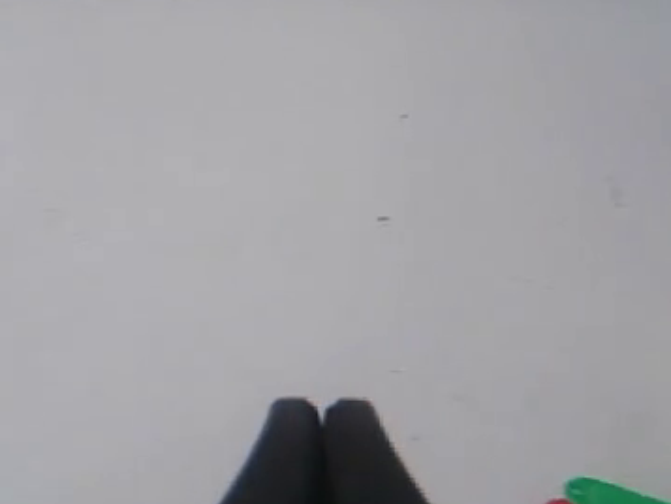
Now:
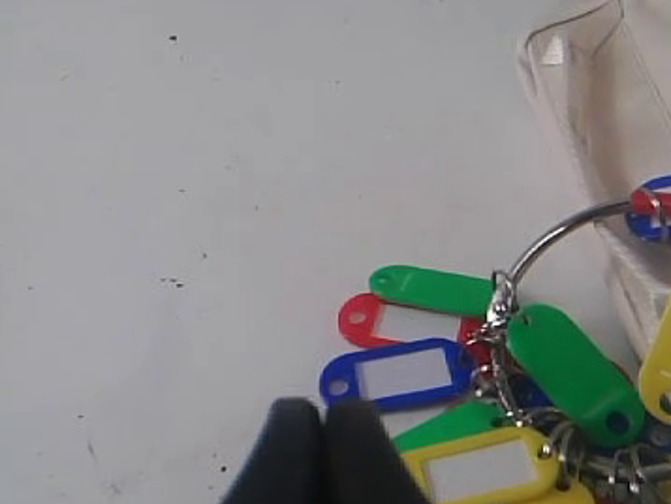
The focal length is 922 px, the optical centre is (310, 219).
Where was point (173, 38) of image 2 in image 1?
[383, 219]
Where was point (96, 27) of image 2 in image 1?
[322, 207]
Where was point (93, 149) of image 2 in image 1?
[324, 330]
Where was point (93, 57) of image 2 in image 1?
[320, 238]
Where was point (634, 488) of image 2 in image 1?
out of view
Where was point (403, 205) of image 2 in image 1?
[589, 416]
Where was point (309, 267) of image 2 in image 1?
[509, 467]
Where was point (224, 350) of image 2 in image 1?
out of view
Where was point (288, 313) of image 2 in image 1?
out of view
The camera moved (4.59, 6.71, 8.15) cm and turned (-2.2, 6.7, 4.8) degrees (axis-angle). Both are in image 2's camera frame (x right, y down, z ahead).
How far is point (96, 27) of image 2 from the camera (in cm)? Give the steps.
In image 1: (322, 207)
Lens distortion: small
Corrected for the turn = (322, 207) rotated by (2.2, -6.7, -4.8) degrees = (211, 175)
Parallax in y = 175 - 27 = 148 px
Pixels from centre = 175 - 219 = -44 px
Depth = (focal length * move down - pixels from centre * move ahead) / parallax = (922 * 6.71 - (-44) * 8.15) / 148 = (6186.62 - (-358.6)) / 148 = 6545.22 / 148 = 44.2 cm
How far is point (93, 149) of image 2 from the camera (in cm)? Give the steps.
In image 1: (324, 330)
Lens distortion: small
Corrected for the turn = (324, 330) rotated by (2.2, -6.7, -4.8) degrees = (224, 298)
Parallax in y = 298 - 149 = 149 px
Pixels from centre = 298 - 219 = 79 px
Depth = (focal length * move down - pixels from centre * move ahead) / parallax = (922 * 6.71 - 79 * 8.15) / 149 = (6186.62 - 643.85) / 149 = 5542.77 / 149 = 37.2 cm
